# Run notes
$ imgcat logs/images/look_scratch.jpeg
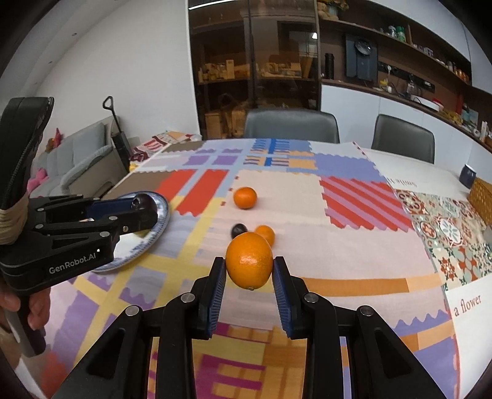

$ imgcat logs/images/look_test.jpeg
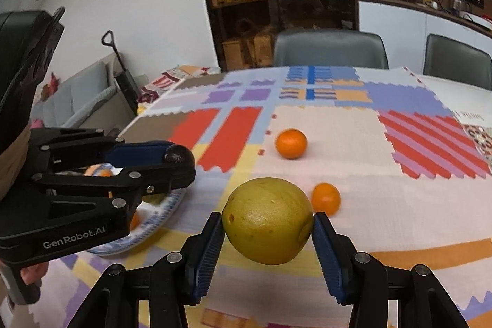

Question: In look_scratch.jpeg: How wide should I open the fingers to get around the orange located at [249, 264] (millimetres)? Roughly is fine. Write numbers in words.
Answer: Twenty-nine millimetres.

